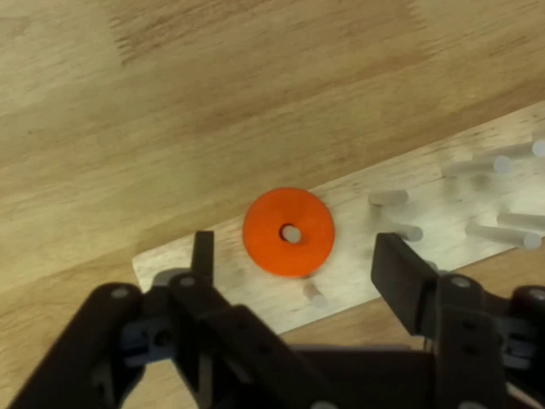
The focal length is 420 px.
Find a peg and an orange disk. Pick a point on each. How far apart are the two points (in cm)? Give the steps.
Peg: at (520, 239), depth ≈ 16.4 cm
Orange disk: at (288, 206), depth ≈ 18.1 cm
Gap in the image plane ≈ 8.9 cm
Depth gap = 18.1 - 16.4 = 1.7 cm
Total distance = sqrt(gap in the image plane^2 + depth gap^2) = sqrt(8.9^2 + 1.7^2) = 9.1 cm
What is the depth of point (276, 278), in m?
0.19
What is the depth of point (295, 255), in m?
0.18
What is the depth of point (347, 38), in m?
0.19
